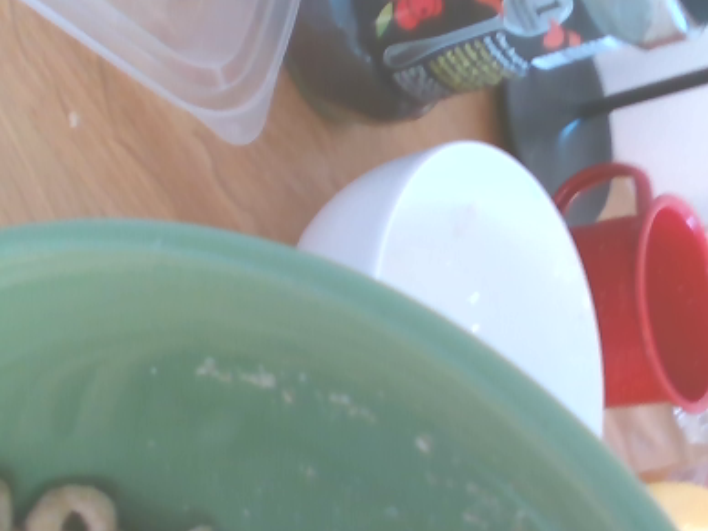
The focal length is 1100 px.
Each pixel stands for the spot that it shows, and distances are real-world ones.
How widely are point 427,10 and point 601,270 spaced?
0.137 m

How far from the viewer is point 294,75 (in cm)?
38.0

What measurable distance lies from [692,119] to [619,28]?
0.277 meters

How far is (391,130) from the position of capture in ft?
1.394

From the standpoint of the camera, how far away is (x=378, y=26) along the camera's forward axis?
0.353 metres

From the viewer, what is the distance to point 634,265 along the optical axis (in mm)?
416

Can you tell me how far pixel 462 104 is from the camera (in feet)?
1.538

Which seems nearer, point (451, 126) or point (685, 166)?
point (451, 126)

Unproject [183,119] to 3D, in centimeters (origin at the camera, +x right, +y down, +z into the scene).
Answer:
(-5.2, -4.4, 34.1)

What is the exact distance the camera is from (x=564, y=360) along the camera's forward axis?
0.385 meters

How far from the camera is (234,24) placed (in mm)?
362

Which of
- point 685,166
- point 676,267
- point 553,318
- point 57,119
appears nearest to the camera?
point 57,119

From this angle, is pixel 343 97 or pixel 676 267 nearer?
pixel 343 97

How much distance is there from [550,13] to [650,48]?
0.034 metres

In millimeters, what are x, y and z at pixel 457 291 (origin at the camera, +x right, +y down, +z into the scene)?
(34, 8, 361)

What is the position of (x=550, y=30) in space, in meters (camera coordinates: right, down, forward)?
(0.058, -0.069, 0.327)

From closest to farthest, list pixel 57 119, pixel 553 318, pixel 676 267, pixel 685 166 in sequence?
1. pixel 57 119
2. pixel 553 318
3. pixel 676 267
4. pixel 685 166

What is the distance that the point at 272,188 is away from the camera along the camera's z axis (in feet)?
1.209

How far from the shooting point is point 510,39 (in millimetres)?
335

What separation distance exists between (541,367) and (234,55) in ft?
0.485

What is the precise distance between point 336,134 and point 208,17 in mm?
66

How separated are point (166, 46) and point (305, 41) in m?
0.052
